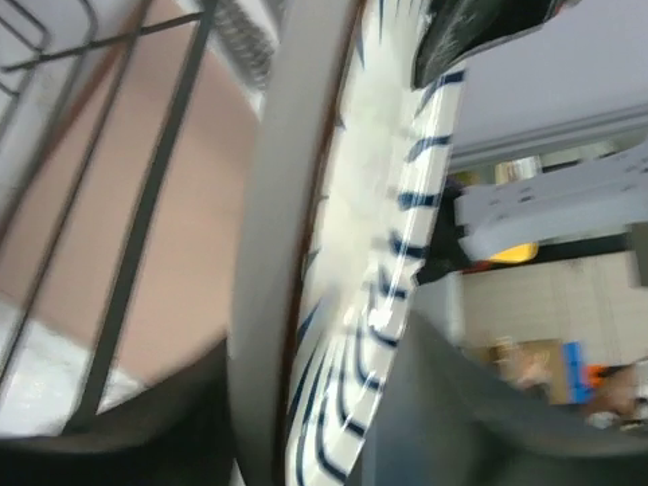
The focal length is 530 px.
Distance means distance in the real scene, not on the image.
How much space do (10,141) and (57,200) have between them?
0.117 ft

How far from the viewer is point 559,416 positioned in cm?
7.3

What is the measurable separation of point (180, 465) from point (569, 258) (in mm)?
4204

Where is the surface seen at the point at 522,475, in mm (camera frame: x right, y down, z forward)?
(28, 33, 73)

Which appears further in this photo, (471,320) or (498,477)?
(471,320)

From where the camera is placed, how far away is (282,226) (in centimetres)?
6.5

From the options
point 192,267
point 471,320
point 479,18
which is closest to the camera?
point 479,18

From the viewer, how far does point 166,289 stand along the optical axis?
34.1cm

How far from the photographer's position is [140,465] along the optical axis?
0.075 meters

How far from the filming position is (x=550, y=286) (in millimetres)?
3839

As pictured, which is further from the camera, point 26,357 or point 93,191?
point 93,191

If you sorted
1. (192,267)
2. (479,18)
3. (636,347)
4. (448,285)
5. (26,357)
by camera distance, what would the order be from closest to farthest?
(479,18), (26,357), (192,267), (448,285), (636,347)

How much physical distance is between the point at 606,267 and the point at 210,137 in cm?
397.6

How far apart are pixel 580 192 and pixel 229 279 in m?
0.318

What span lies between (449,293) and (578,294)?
310.7cm

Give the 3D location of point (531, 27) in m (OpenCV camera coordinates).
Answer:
(0.084, -0.088, 0.213)

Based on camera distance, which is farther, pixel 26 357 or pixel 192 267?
pixel 192 267

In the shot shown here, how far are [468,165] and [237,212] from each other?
0.574m

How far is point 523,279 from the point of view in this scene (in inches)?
155.32

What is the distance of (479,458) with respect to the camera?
0.094 meters

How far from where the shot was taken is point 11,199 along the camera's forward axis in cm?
26.2

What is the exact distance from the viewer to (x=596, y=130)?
0.802m

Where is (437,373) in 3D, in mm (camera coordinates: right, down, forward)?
(29, 33, 132)
